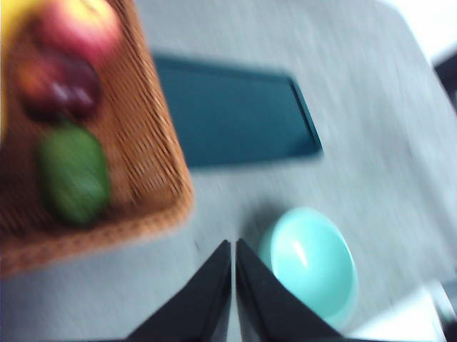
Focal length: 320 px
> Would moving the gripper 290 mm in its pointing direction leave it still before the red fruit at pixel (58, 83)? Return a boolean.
False
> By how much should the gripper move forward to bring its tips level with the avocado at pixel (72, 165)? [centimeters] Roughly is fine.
13 cm
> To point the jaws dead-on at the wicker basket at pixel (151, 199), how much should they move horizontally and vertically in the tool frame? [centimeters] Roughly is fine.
Left 8 cm / down 6 cm
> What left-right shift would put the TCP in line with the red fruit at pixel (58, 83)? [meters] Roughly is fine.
Left 0.14 m
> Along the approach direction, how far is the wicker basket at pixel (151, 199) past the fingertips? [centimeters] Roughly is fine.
17 cm
